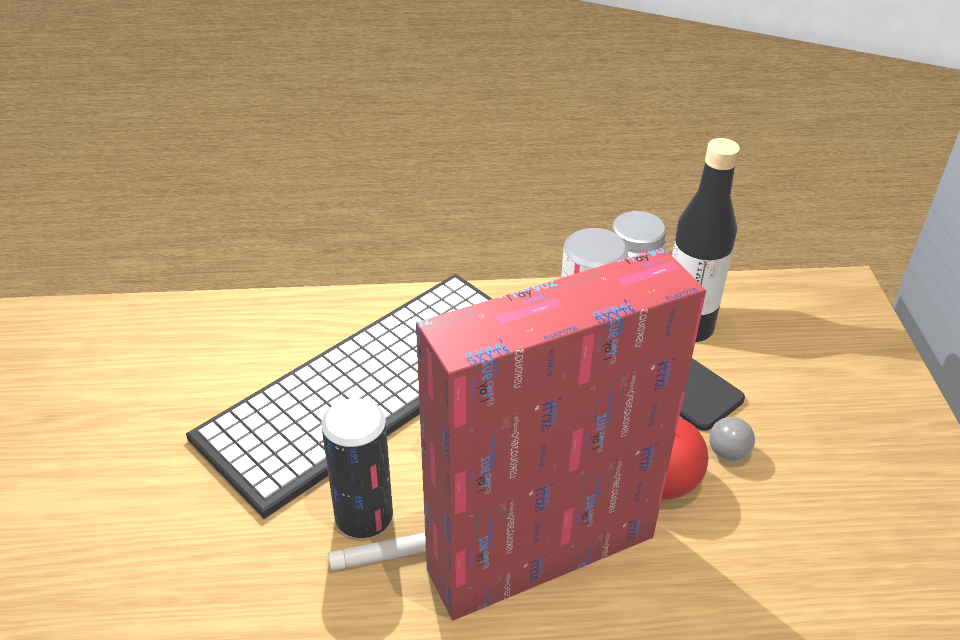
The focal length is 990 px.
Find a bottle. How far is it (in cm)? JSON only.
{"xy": [710, 230], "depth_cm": 98.9}
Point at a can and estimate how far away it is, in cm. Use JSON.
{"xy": [358, 467], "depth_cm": 82.0}
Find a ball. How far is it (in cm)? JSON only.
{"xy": [732, 439], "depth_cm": 93.3}
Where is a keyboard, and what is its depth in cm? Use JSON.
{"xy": [292, 407], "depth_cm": 98.9}
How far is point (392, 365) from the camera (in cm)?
103.0
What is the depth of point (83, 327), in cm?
109.3
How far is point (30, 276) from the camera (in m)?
2.283
